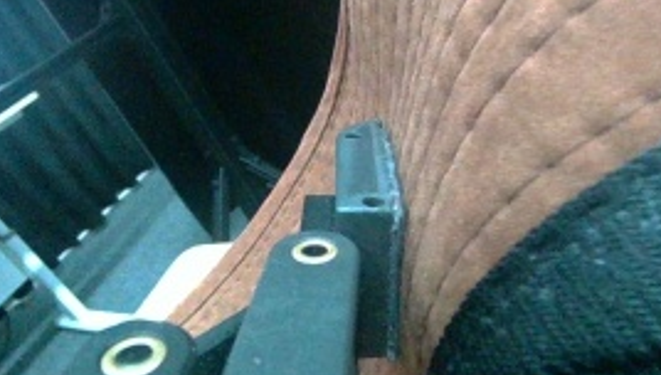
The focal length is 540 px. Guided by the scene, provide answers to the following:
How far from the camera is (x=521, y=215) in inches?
2.46

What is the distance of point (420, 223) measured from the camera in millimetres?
86

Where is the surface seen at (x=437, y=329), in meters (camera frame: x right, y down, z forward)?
(0.016, 0.020, 0.079)

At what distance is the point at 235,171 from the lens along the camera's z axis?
156.9cm

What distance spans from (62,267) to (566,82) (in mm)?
2432

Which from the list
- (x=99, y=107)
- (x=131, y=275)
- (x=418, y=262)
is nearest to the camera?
(x=418, y=262)

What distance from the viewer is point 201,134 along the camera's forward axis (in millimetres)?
1506

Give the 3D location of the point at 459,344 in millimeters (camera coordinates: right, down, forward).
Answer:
(16, 20, 68)

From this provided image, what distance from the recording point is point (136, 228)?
2.194 m

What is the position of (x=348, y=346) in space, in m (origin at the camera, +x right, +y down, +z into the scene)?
(0.002, 0.019, 0.066)

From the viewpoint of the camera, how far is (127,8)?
1.302 metres

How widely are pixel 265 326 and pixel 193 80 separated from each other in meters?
1.457

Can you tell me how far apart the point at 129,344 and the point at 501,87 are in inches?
2.16

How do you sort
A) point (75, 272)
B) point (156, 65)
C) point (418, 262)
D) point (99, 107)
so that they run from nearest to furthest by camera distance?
1. point (418, 262)
2. point (156, 65)
3. point (75, 272)
4. point (99, 107)

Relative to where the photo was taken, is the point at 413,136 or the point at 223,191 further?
the point at 223,191

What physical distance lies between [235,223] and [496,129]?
5.521 ft

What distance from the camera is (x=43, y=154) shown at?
217.2 centimetres

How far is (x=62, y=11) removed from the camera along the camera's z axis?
1.306 m

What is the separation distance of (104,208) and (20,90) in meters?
1.334

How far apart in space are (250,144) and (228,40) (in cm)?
33.0

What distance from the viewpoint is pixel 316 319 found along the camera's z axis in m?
0.070

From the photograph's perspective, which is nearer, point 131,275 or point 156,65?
point 156,65

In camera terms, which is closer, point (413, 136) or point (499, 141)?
point (499, 141)
